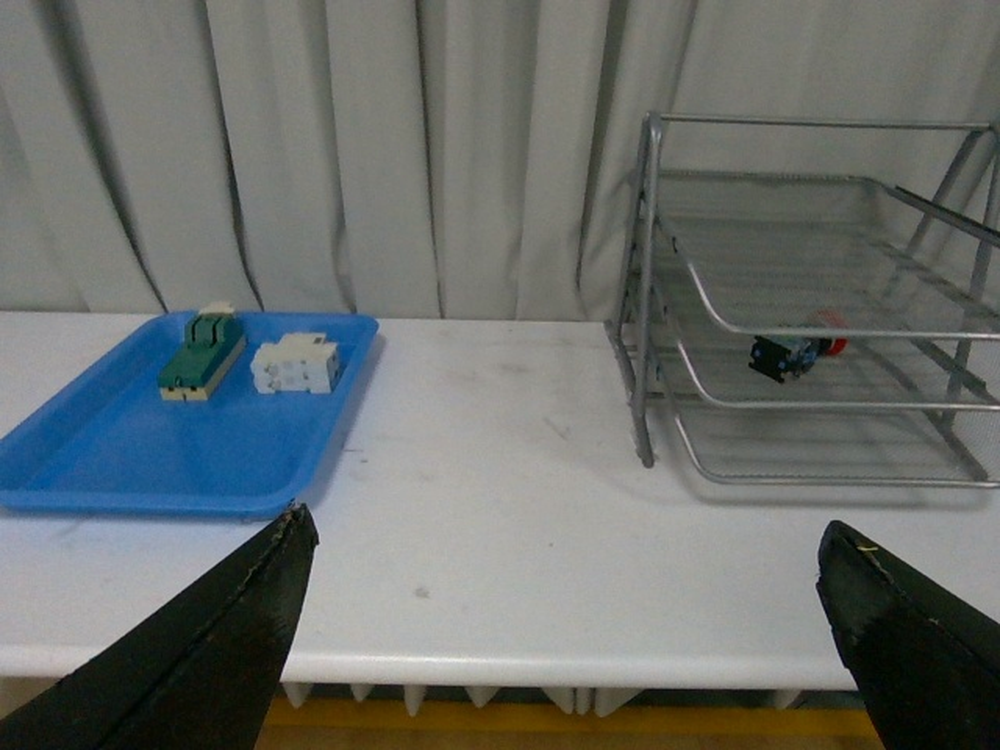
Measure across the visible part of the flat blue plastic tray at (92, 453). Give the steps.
Real size: about 27.0 cm
Edge pixels: (38, 410), (340, 417)
Size in pixels = sqrt((340 - 38)^2 + (417 - 410)^2) = 302 px
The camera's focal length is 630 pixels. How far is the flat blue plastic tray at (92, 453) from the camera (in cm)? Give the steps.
Depth = focal length * real size / size in pixels = 630 * 27.0 / 302 = 56.3 cm
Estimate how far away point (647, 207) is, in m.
0.52
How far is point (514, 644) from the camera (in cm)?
38.5
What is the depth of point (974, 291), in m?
0.54
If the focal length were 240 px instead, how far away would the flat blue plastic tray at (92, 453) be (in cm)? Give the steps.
Depth = focal length * real size / size in pixels = 240 * 27.0 / 302 = 21.5 cm
